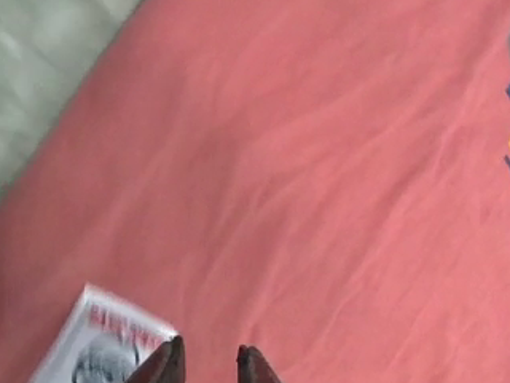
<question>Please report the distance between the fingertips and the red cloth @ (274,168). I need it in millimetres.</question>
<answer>89 mm</answer>
